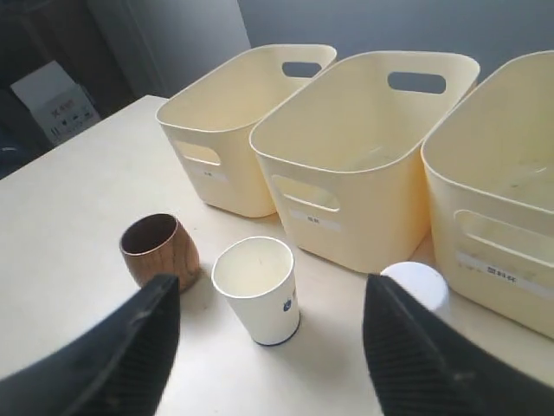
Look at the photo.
the wooden cup near [168, 255] separation from fingertips: 34.8 centimetres
gripper tip distance to the paper cup near [253, 273]: 31.1 centimetres
